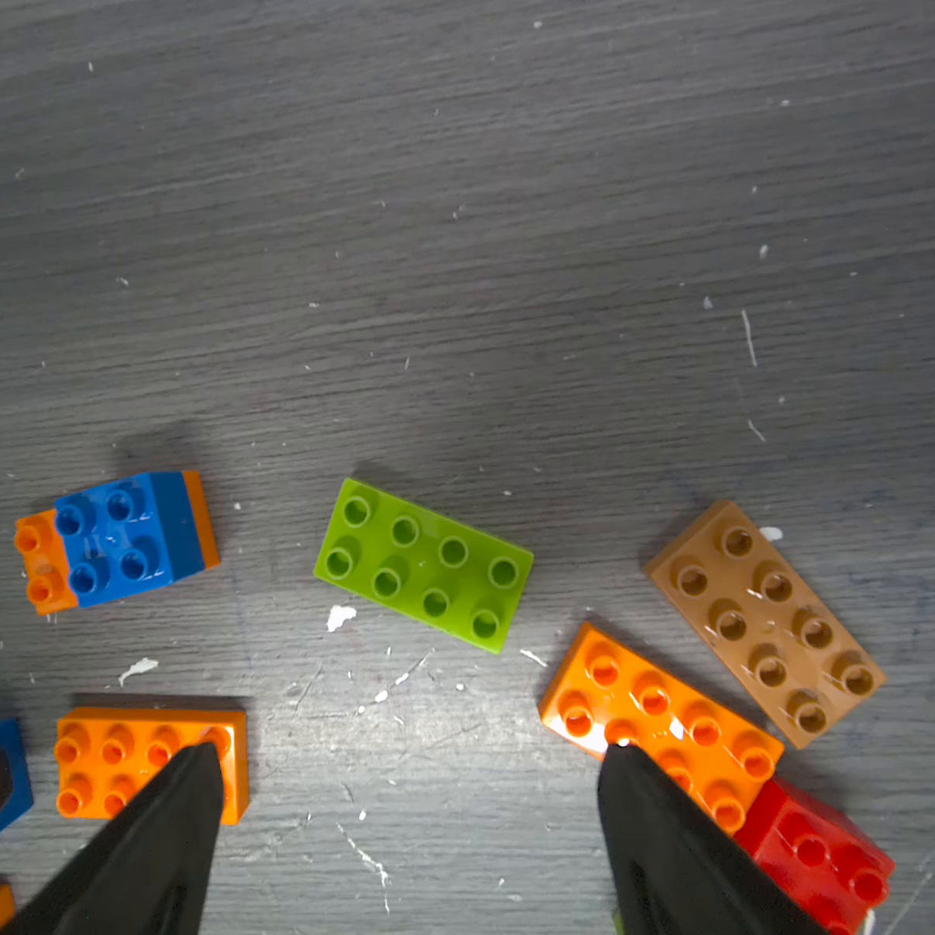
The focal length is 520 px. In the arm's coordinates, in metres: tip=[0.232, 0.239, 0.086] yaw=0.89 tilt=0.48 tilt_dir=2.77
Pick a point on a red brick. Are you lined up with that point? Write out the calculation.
Red brick: at (817, 850)
Spot straight below the gripper: (462, 646)
Gap right in the picture ≈ 0.097 m
Gap up in the picture ≈ -0.044 m
Picture right, in the arm's axes = (cos(yaw), sin(yaw)) = (cos(0.89), sin(0.89)) = (0.629, 0.777)
Picture up, in the arm's axes = (-sin(yaw), cos(yaw)) = (-0.777, 0.629)
Move = gap right × picture right + gap up × picture up = 0.097 × (0.629, 0.777) + (-0.044) × (-0.777, 0.629) = (0.095, 0.048) m
Goal = tip + move = (0.232, 0.239) + (0.095, 0.048) = (0.327, 0.287) m
Length of the move = √(0.095² + 0.048²) = 0.106 m
Lined up (within 0.02 m)? 0.106 ≥ 0.02, so no
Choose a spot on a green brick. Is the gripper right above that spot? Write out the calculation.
Green brick: at (422, 562)
Spot straight below the gripper: (462, 646)
Gap right in the picture ≈ -0.012 m
Gap up in the picture ≈ 0.023 m
Picture right, in the arm's axes = (cos(yaw), sin(yaw)) = (cos(0.89), sin(0.89)) = (0.629, 0.777)
Picture up, in the arm's axes = (-sin(yaw), cos(yaw)) = (-0.777, 0.629)
Move = gap right × picture right + gap up × picture up = -0.012 × (0.629, 0.777) + 0.023 × (-0.777, 0.629) = (-0.025, 0.005) m
Goal = tip + move = (0.232, 0.239) + (-0.025, 0.005) = (0.207, 0.244) m
Length of the move = √((-0.025)² + 0.005²) = 0.025 m
Lined up (within 0.02 m)? 0.025 ≥ 0.02, so no
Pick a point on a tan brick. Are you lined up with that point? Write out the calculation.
Tan brick: at (767, 624)
Spot straight below the gripper: (462, 646)
Gap right in the picture ≈ 0.088 m
Gap up in the picture ≈ 0.009 m
Picture right, in the arm's axes = (cos(yaw), sin(yaw)) = (cos(0.89), sin(0.89)) = (0.629, 0.777)
Picture up, in the arm's axes = (-sin(yaw), cos(yaw)) = (-0.777, 0.629)
Move = gap right × picture right + gap up × picture up = 0.088 × (0.629, 0.777) + 0.009 × (-0.777, 0.629) = (0.048, 0.074) m
Goal = tip + move = (0.232, 0.239) + (0.048, 0.074) = (0.280, 0.313) m
Length of the move = √(0.048² + 0.074²) = 0.088 m
Lined up (within 0.02 m)? 0.088 ≥ 0.02, so no
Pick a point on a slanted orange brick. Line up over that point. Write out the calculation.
Slanted orange brick: at (660, 720)
Spot straight below the gripper: (462, 646)
Gap right in the picture ≈ 0.059 m
Gap up in the picture ≈ -0.018 m
Picture right, in the arm's axes = (cos(yaw), sin(yaw)) = (cos(0.89), sin(0.89)) = (0.629, 0.777)
Picture up, in the arm's axes = (-sin(yaw), cos(yaw)) = (-0.777, 0.629)
Move = gap right × picture right + gap up × picture up = 0.059 × (0.629, 0.777) + (-0.018) × (-0.777, 0.629) = (0.051, 0.035) m
Goal = tip + move = (0.232, 0.239) + (0.051, 0.035) = (0.283, 0.274) m
Length of the move = √(0.051² + 0.035²) = 0.062 m
Lined up already (within 0.02 m)? 0.062 ≥ 0.02, so no
